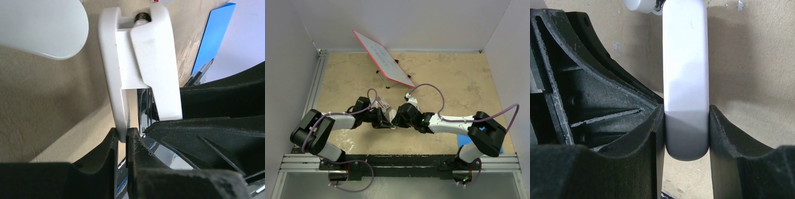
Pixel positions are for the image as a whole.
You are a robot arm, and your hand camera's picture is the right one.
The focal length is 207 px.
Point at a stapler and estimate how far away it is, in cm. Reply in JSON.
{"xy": [685, 65], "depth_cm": 12.5}
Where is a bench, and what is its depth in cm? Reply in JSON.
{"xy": [779, 90], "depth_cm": 15.8}
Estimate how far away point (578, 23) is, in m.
0.154
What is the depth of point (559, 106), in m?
0.135
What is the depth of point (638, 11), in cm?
16.3
